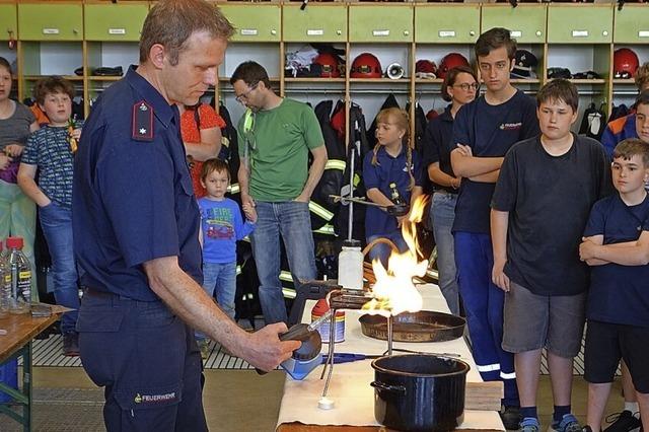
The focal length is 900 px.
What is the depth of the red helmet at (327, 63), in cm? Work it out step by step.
Edge pixels: (314, 63), (339, 63)
Physical size: about 19.1 cm
Size in the image = 339 - 314 = 25 px
Depth = focal length * physical size / size in the image = 900 * 19.1 / 25 = 687.6 cm
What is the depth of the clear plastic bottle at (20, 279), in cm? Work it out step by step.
Edge pixels: (18, 236), (22, 312)
Physical size: about 29.3 cm
Size in the image = sqrt((22 - 18)^2 + (312 - 236)^2) = 76 px
Depth = focal length * physical size / size in the image = 900 * 29.3 / 76 = 347.0 cm
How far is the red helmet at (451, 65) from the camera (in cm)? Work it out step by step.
Edge pixels: (437, 74), (467, 60)
Physical size: about 25.3 cm
Size in the image = sqrt((467 - 437)^2 + (74 - 60)^2) = 33 px
Depth = focal length * physical size / size in the image = 900 * 25.3 / 33 = 690.0 cm
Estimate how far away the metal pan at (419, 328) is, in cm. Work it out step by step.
Edge pixels: (360, 326), (464, 326)
Physical size: about 32.0 cm
Size in the image = 464 - 360 = 104 px
Depth = focal length * physical size / size in the image = 900 * 32.0 / 104 = 276.9 cm
